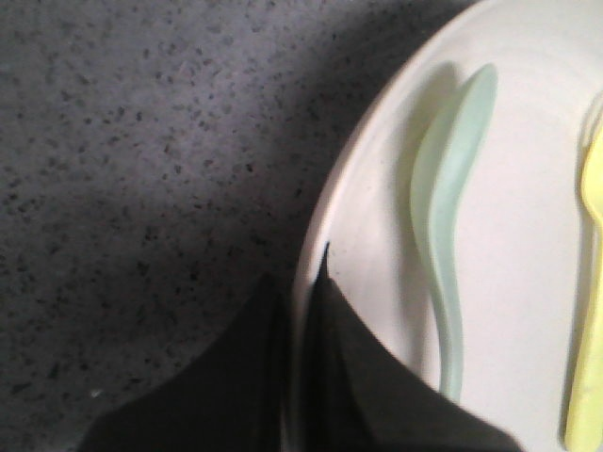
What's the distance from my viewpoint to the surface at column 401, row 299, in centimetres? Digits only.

16.7

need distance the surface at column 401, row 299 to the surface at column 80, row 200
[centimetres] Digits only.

11.1

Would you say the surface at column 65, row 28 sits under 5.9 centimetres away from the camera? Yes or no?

No

